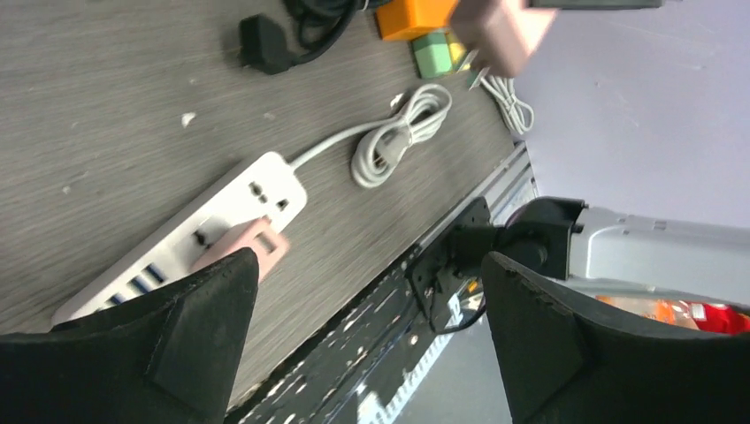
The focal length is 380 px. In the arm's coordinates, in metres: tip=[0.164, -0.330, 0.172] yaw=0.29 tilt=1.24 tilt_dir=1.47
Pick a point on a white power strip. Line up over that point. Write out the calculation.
White power strip: pixel (258, 190)
Going straight down, the gripper lands at: (195, 270)
Offset right in the image ≈ 0.025 m
Offset up in the image ≈ 0.054 m
Image right, in the arm's axes = (cos(yaw), sin(yaw)) = (cos(0.29), sin(0.29)) = (0.958, 0.286)
Image up, in the arm's axes = (-sin(yaw), cos(yaw)) = (-0.286, 0.958)
Move = offset right × image right + offset up × image up = 0.025 × (0.958, 0.286) + 0.054 × (-0.286, 0.958) = (0.009, 0.059) m
Goal = tip + move = (0.164, -0.330) + (0.009, 0.059) = (0.173, -0.271) m
Length of the move = √(0.009² + 0.059²) = 0.060 m
Already lined up (within 0.02 m)? 0.060 ≥ 0.02, so no
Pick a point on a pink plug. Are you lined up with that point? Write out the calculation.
Pink plug: pixel (251, 234)
Going straight down, the gripper lands at: (195, 270)
Offset right in the image ≈ -0.006 m, ignoring height (the point only appears right of the landing spot because of the viewpoint)
Offset up in the image ≈ 0.016 m
Image right, in the arm's axes = (cos(yaw), sin(yaw)) = (cos(0.29), sin(0.29)) = (0.958, 0.286)
Image up, in the arm's axes = (-sin(yaw), cos(yaw)) = (-0.286, 0.958)
Move = offset right × image right + offset up × image up = -0.006 × (0.958, 0.286) + 0.016 × (-0.286, 0.958) = (-0.010, 0.014) m
Goal = tip + move = (0.164, -0.330) + (-0.010, 0.014) = (0.154, -0.316) m
Length of the move = √((-0.010)² + 0.014²) = 0.017 m
Lined up (within 0.02 m)? 0.017 < 0.02, so yes
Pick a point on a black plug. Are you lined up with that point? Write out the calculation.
Black plug: pixel (264, 53)
Going straight down, the gripper lands at: (195, 270)
Offset right in the image ≈ 0.012 m
Offset up in the image ≈ 0.145 m
Image right, in the arm's axes = (cos(yaw), sin(yaw)) = (cos(0.29), sin(0.29)) = (0.958, 0.286)
Image up, in the arm's axes = (-sin(yaw), cos(yaw)) = (-0.286, 0.958)
Move = offset right × image right + offset up × image up = 0.012 × (0.958, 0.286) + 0.145 × (-0.286, 0.958) = (-0.030, 0.142) m
Goal = tip + move = (0.164, -0.330) + (-0.030, 0.142) = (0.134, -0.188) m
Length of the move = √((-0.030)² + 0.142²) = 0.145 m
Lined up (within 0.02 m)? 0.145 ≥ 0.02, so no
